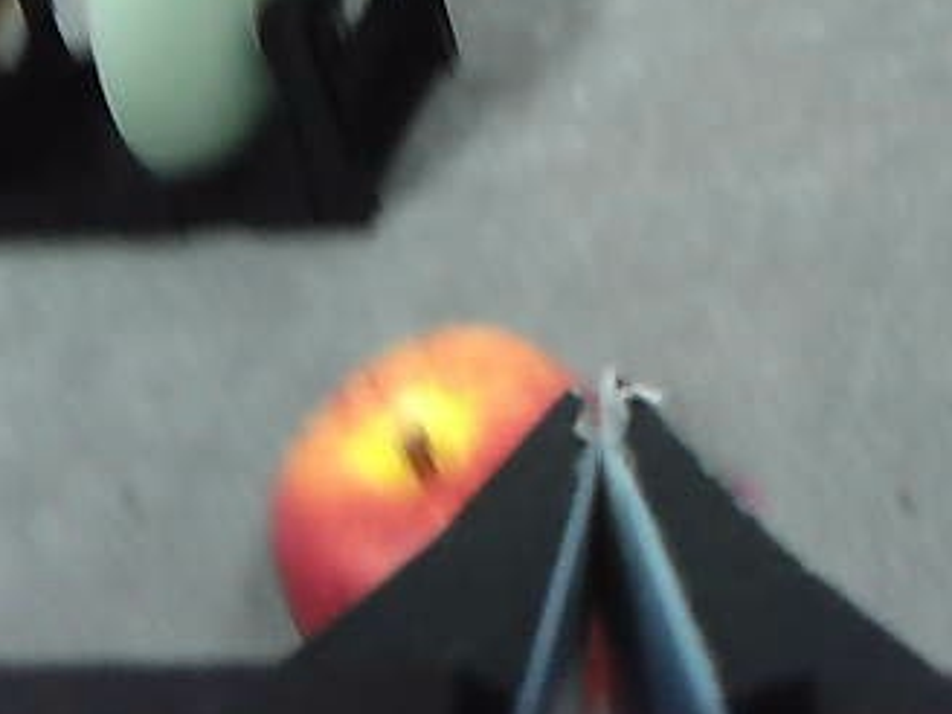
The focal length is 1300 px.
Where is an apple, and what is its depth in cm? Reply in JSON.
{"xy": [422, 425], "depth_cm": 25.2}
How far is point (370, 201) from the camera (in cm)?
43.1
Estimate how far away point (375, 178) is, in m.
0.447
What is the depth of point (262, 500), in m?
0.331
